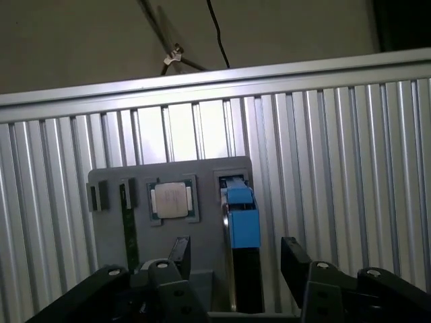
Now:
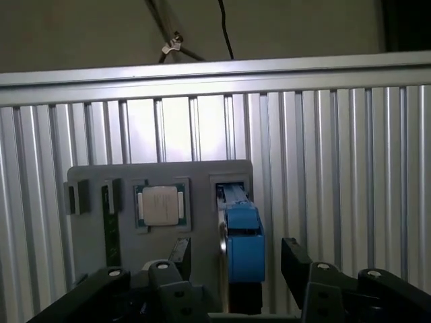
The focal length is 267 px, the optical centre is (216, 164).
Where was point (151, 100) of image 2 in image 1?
[158, 108]
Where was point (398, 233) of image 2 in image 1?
[387, 216]
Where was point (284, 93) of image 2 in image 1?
[276, 95]
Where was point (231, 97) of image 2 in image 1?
[229, 101]
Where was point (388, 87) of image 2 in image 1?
[369, 85]
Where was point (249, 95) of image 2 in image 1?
[245, 98]
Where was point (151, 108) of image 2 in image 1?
[159, 115]
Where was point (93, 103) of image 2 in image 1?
[108, 113]
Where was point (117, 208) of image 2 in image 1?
[133, 204]
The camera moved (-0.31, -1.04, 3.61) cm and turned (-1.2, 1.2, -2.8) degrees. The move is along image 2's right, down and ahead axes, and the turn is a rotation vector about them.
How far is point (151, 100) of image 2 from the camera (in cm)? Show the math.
Same point in image 1: (158, 108)
Lens distortion: small
Corrected for the turn = (158, 108) rotated by (1.2, -1.2, 2.8) degrees = (155, 99)
Parallax in x = 155 − 151 = 4 px, too small to triangulate
Depth ≈ 28.7 cm
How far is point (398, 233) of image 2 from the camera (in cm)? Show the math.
Same point in image 1: (387, 216)
Lens distortion: small
Corrected for the turn = (387, 216) rotated by (1.2, -1.2, 2.8) degrees = (376, 218)
Parallax in x = 376 − 398 = -22 px
Pixels from centre = 376 − 216 = 160 px
Depth = (focal length × move right − pixels from centre × move ahead) ÷ parallax = (267 × (-0.31) − 160 × 3.61) ÷ (-22) = (-82.77 − 577.6) ÷ (-22) = -660.37 ÷ (-22) = 30.0 cm
